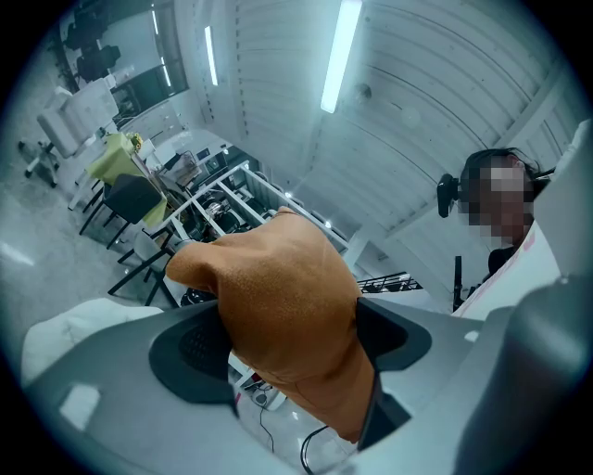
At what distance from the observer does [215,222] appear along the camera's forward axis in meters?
1.602

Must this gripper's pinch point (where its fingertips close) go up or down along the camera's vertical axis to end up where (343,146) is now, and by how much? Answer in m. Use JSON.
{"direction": "up", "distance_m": 1.279}

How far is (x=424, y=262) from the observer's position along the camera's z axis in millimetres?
2023

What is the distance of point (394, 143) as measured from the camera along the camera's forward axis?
1263mm

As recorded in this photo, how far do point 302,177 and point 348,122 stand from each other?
1.285 meters

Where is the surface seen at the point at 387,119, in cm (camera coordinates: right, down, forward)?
(97.7, -124.4, 111.3)

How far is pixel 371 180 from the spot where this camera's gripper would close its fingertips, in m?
2.186

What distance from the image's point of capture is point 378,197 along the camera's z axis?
1939 millimetres

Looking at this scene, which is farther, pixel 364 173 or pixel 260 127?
pixel 260 127

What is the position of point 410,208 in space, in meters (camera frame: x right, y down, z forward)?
(1.608, -0.359, 1.665)

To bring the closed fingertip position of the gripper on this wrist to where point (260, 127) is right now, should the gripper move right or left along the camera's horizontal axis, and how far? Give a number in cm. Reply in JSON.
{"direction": "left", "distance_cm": 76.6}

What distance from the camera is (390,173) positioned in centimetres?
156.3

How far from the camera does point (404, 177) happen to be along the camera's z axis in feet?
4.785

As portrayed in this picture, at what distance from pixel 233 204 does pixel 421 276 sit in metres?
3.420

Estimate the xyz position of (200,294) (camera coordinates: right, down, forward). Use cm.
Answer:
(-104.2, 65.6, 125.6)

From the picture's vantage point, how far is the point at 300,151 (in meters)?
2.308

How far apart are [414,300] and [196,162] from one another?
25.703 feet

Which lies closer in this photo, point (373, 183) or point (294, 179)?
point (373, 183)

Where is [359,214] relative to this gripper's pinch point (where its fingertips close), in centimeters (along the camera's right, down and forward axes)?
(108.7, -38.4, 223.6)

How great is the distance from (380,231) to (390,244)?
29.6 centimetres

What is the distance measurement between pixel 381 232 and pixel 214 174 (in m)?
6.095

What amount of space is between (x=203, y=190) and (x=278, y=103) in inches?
71.44

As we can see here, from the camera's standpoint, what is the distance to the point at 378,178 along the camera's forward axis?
1734 millimetres

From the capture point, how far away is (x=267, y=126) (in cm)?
230.6

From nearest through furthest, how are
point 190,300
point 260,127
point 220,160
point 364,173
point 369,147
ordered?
point 190,300 → point 369,147 → point 364,173 → point 260,127 → point 220,160

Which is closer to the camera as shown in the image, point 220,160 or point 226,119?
point 226,119

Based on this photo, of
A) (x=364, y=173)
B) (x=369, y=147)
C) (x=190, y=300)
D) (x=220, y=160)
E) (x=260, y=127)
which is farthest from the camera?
(x=220, y=160)
